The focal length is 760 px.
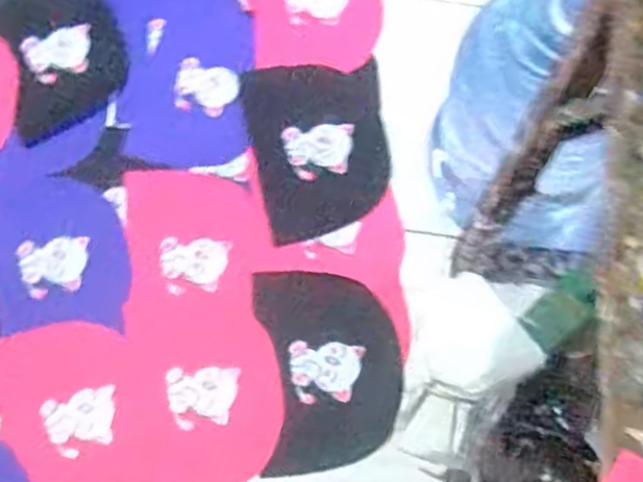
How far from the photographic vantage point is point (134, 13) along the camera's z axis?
126.3 cm

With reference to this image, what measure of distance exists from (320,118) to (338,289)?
0.280 metres

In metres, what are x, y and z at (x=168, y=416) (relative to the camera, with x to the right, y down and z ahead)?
(-0.214, 0.246, 1.032)

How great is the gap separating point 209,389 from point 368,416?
0.225 metres

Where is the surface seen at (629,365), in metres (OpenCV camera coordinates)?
(0.174, 0.072, 0.432)

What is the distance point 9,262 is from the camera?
43.37 inches

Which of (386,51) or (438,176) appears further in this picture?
(386,51)

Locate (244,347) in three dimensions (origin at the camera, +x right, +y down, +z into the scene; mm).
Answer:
(-111, 153, 1074)

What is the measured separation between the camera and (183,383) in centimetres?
104.7

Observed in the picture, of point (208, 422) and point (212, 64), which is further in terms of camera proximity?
point (212, 64)

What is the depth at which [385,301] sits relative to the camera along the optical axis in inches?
43.25

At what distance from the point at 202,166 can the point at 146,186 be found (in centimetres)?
9.1

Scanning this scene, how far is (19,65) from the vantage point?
1.212m

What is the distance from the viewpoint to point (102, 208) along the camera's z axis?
3.760ft

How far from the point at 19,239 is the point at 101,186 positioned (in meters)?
0.145

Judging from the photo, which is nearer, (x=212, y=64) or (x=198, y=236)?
(x=198, y=236)

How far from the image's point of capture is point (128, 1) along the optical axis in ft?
4.169

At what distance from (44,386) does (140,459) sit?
0.567ft

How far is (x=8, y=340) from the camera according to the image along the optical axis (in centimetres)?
105.8

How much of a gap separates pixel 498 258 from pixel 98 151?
624 mm

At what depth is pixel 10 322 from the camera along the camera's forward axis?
1.069 meters
